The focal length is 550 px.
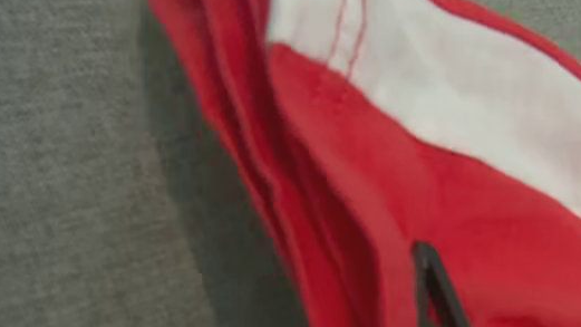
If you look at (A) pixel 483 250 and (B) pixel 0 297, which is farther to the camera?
(A) pixel 483 250

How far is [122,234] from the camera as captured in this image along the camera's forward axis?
9.1 centimetres

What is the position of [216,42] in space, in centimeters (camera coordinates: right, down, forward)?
(-1.2, -2.1, 10.2)

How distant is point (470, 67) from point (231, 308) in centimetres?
7.6

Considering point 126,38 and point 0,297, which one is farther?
point 126,38

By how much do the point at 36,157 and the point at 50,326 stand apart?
2.6cm

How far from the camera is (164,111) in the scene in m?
0.102

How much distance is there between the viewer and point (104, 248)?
0.089 meters

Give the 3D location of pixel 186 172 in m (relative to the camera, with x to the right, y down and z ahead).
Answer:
(-0.018, 0.002, 0.099)

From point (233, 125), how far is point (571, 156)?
0.085 m

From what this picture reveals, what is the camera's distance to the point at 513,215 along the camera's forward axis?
113 mm

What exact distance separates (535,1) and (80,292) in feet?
0.468

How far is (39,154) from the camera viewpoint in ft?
0.299

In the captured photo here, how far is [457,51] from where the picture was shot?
0.400ft

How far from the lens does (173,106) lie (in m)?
0.103

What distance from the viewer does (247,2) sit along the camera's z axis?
108 millimetres

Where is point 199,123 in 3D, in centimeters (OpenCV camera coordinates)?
(-1.6, -0.7, 10.4)

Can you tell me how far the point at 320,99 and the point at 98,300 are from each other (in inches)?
2.00

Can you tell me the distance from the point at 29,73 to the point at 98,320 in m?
0.041

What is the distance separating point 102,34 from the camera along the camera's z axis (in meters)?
0.103
